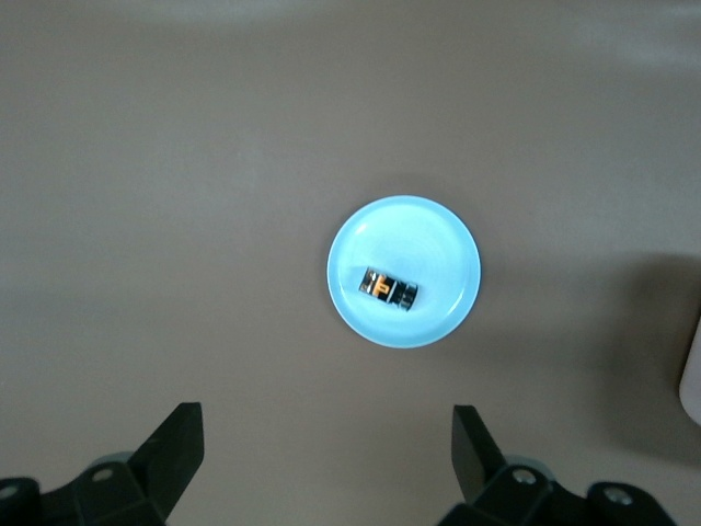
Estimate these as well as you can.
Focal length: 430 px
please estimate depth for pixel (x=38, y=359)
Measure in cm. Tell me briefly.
Pixel (x=38, y=359) lies at roughly 58.4 centimeters from the camera.
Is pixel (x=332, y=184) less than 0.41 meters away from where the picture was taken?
No.
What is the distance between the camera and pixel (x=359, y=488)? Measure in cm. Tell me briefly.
Pixel (x=359, y=488) is at a depth of 56.6 centimeters.
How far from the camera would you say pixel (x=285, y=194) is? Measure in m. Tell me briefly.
The depth of pixel (x=285, y=194) is 0.541 meters.
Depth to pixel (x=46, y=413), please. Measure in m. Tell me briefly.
Seen from the camera, pixel (x=46, y=413) lies at a depth of 0.589 meters.
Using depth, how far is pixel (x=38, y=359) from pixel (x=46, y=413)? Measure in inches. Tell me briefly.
The 3D distance between pixel (x=38, y=359) and pixel (x=46, y=413) comes to 3.0 inches.
